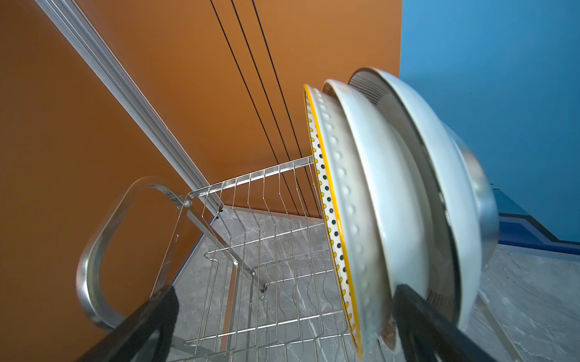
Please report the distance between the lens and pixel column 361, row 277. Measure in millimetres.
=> Roughly 100mm
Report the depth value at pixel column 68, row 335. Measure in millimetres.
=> Roughly 471mm
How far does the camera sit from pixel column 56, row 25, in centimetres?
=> Roughly 41.9cm
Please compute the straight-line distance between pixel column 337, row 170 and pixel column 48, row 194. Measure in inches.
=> Roughly 24.0in
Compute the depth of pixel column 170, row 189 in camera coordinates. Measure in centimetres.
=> Roughly 30.4cm
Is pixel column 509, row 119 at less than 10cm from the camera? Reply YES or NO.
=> NO
